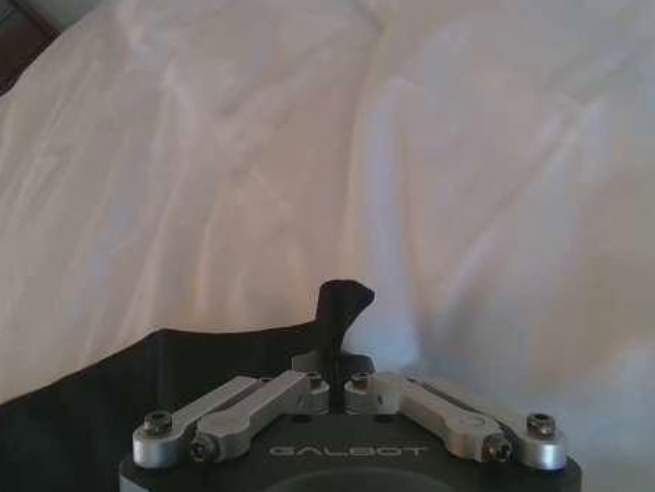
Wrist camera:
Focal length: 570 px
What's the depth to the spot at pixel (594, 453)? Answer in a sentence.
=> The distance from the camera to the spot at pixel (594, 453) comes out to 16.9 cm.
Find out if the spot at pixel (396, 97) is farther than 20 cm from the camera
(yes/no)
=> Yes
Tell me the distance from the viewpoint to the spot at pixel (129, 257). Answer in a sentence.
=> The camera sees the spot at pixel (129, 257) at a depth of 40.9 cm.
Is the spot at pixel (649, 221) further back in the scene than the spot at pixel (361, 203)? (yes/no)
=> No
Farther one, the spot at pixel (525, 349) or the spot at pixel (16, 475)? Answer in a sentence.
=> Between the spot at pixel (525, 349) and the spot at pixel (16, 475), the one lying at greater depth is the spot at pixel (16, 475).
